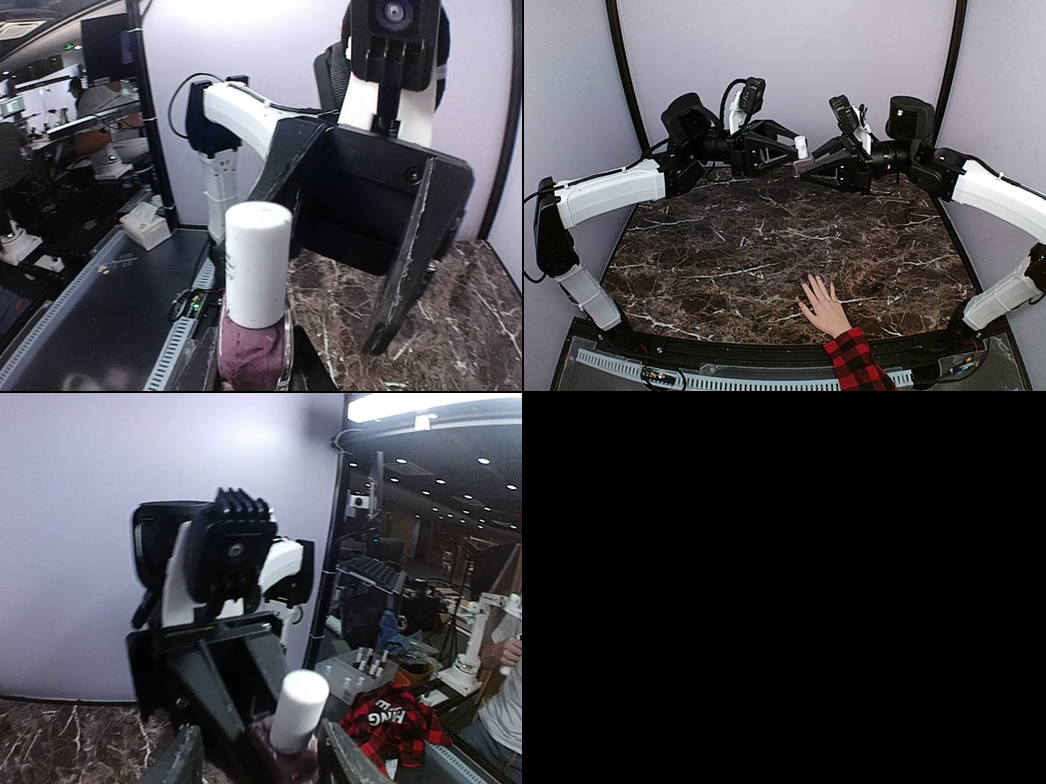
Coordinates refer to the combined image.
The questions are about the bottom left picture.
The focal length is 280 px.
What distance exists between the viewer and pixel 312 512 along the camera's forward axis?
727mm

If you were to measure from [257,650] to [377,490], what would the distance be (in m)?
0.63

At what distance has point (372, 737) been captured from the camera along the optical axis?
53.0cm

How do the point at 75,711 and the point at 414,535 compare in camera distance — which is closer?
the point at 75,711

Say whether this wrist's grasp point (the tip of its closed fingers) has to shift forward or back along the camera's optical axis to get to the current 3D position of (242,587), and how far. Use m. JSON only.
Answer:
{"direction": "forward", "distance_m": 0.050}

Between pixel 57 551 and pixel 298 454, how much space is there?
644 millimetres

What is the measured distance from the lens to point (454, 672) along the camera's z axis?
822 millimetres

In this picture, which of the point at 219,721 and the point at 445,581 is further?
the point at 445,581

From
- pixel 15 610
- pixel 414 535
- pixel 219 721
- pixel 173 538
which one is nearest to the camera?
pixel 219 721

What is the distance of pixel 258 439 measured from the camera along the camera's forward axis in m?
0.62

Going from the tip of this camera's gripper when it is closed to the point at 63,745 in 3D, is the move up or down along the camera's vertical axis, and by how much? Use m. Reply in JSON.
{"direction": "down", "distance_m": 0.289}

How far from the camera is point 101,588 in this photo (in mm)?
604

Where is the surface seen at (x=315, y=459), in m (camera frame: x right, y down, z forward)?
(0.162, -0.348, 0.683)

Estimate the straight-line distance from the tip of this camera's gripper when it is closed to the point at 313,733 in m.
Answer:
0.02

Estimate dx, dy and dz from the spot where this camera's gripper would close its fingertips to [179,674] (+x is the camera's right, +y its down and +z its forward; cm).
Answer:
(-3.9, -1.2, 3.8)

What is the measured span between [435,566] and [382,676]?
4.53 metres

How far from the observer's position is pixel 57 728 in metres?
0.49

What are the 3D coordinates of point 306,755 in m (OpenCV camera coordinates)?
(0.020, 0.065, 0.095)

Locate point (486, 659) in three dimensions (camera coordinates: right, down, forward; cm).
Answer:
(84.2, 25.2, 75.6)

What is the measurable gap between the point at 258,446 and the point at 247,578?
1.966 ft

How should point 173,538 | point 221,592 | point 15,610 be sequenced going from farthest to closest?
point 15,610, point 173,538, point 221,592

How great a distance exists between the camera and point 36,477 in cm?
47.4

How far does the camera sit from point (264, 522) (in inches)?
4.74

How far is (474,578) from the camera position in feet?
6.74

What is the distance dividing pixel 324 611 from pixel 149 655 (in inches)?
28.26

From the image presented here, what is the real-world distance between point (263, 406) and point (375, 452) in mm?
299

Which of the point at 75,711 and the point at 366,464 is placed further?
the point at 366,464
